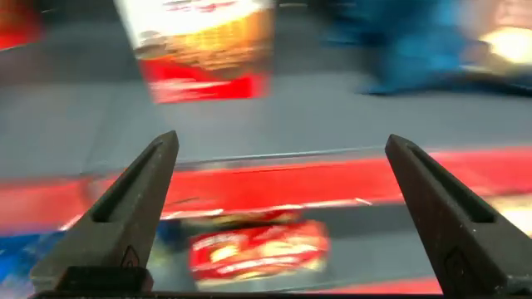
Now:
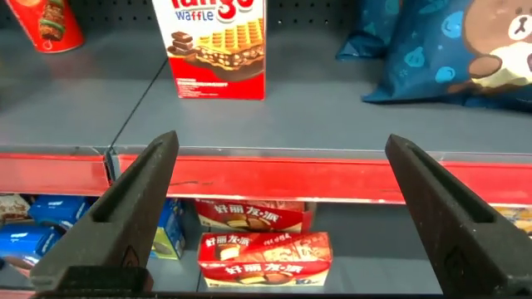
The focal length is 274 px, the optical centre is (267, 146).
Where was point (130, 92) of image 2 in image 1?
[97, 100]
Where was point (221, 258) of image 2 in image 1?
[212, 261]
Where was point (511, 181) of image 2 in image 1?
[504, 165]
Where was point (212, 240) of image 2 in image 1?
[201, 244]
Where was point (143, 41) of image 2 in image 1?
[101, 37]
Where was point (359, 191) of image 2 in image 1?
[363, 190]
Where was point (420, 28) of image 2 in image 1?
[411, 15]
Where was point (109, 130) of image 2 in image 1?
[80, 150]
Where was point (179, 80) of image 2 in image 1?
[153, 84]
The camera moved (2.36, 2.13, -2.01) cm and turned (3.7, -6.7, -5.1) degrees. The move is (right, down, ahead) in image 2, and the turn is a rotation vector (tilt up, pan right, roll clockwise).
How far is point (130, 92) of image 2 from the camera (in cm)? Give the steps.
In image 1: (97, 100)
Lens distortion: small
Corrected for the turn = (97, 100) rotated by (-3.7, 6.7, 5.1) degrees = (143, 108)
Disparity in y = 108 − 92 = 16 px
Pixels from centre = 108 − 146 = -38 px
Depth = (focal length × move down − pixels from centre × move ahead) ÷ disparity = (274 × 2.13 − (-38) × (-2.01)) ÷ 16 = (583.62 − 76.38) ÷ 16 = 507.24 ÷ 16 = 31.7 cm
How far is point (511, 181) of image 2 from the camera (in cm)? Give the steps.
In image 1: (504, 165)
Lens distortion: small
Corrected for the turn = (504, 165) rotated by (-3.7, 6.7, 5.1) degrees = (565, 212)
Disparity in x = 565 − 511 = 54 px
Pixels from centre = 565 − 267 = 298 px
Depth = (focal length × move right − pixels from centre × move ahead) ÷ disparity = (274 × 2.36 − 298 × (-2.01)) ÷ 54 = (646.64 − (-598.98)) ÷ 54 = 1245.62 ÷ 54 = 23.1 cm
